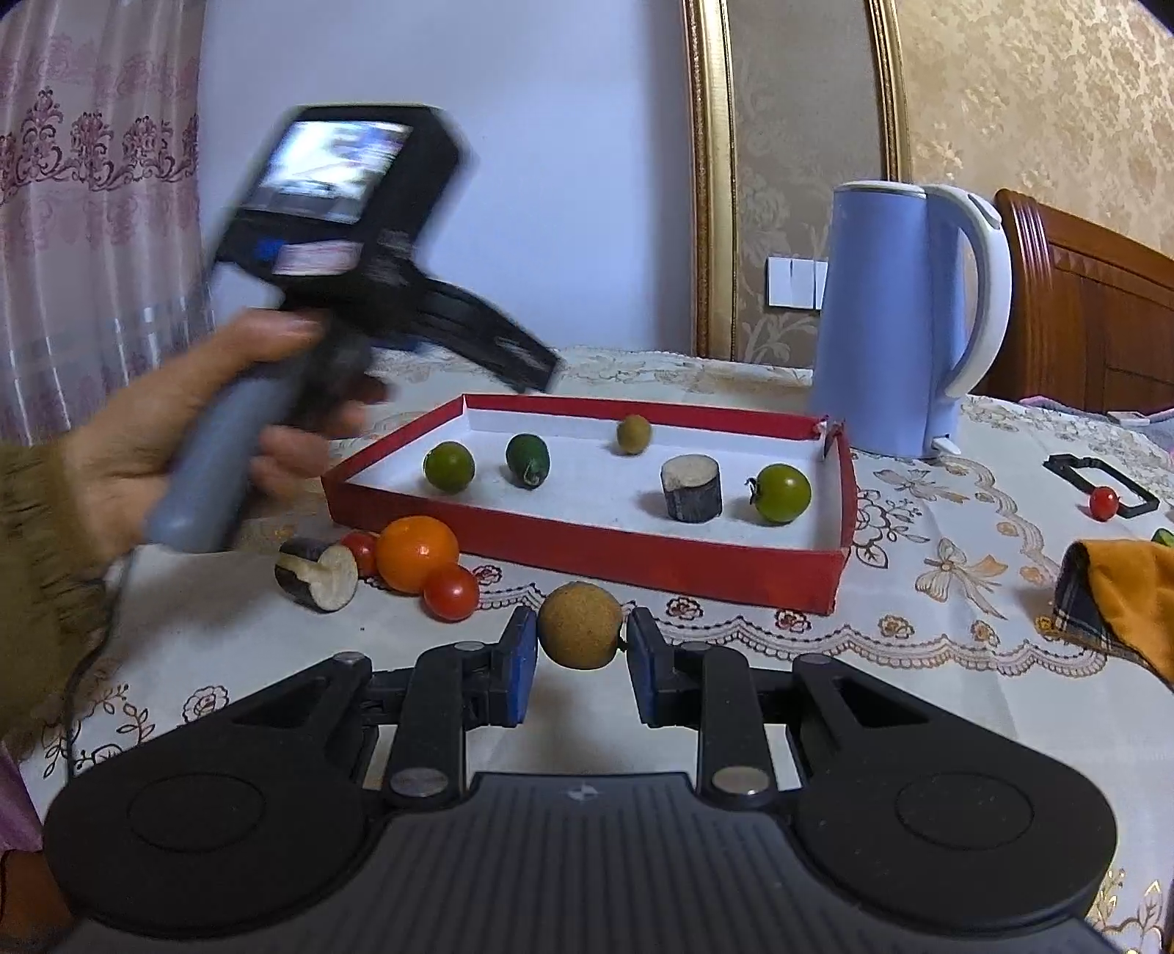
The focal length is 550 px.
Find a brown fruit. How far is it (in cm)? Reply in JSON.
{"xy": [580, 617], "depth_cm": 12.7}
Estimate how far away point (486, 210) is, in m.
1.000
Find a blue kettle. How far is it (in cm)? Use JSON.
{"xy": [899, 362], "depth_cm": 38.4}
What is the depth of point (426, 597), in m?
0.253
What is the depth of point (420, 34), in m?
0.836
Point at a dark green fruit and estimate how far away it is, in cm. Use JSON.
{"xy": [527, 459], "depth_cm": 36.7}
